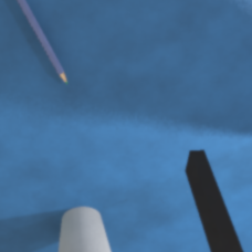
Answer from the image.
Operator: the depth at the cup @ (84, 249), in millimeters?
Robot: approximately 541 millimeters
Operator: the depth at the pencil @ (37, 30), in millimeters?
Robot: approximately 401 millimeters
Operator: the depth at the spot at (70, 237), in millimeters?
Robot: approximately 563 millimeters
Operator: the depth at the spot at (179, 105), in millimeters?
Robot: approximately 504 millimeters
